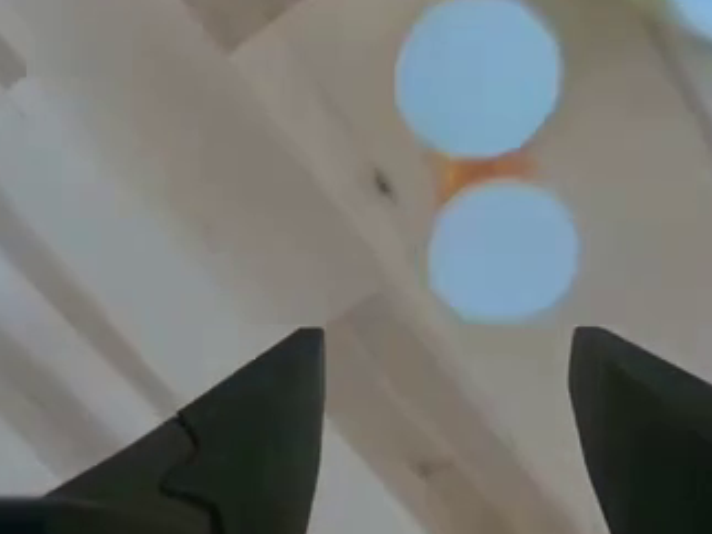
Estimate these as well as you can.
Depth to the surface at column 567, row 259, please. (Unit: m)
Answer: 0.124m.
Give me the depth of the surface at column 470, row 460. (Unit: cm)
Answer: The surface at column 470, row 460 sits about 22.0cm away.
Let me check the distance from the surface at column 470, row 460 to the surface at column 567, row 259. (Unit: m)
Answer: The distance is about 0.114m.
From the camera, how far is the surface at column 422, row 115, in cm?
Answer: The depth is 11.5cm.
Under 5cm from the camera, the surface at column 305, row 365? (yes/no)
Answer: no
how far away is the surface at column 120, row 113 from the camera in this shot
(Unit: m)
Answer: 0.184m.
